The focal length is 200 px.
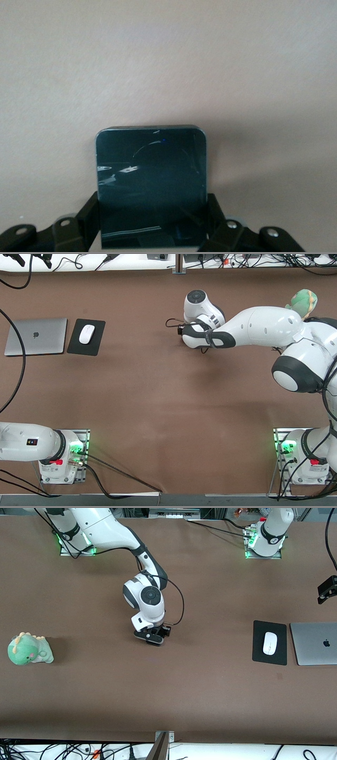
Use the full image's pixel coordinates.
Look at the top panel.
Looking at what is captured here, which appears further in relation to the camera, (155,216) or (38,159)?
(38,159)

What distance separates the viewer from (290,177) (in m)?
0.156

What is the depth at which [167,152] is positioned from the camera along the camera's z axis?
0.134 meters

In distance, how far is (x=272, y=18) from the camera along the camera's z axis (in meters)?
0.150

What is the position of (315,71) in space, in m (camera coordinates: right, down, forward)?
(0.110, -0.042, 0.151)

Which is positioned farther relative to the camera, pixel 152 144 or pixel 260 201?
pixel 260 201

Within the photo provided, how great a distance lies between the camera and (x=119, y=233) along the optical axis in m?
0.135

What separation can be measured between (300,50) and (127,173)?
6.06 inches

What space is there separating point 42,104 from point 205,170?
13.1cm

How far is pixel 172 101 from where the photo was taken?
15.4 centimetres

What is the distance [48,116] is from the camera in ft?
0.511

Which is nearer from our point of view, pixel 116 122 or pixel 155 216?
pixel 155 216

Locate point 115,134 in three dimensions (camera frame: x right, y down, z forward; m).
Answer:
(-0.036, 0.005, 0.134)

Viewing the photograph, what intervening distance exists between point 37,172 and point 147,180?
91mm

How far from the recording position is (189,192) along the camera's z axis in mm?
135

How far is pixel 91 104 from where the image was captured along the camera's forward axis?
15.5 centimetres

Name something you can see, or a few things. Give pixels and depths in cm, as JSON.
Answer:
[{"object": "black phone", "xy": [149, 162], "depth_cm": 13.4}]

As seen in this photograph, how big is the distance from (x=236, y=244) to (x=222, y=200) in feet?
0.214
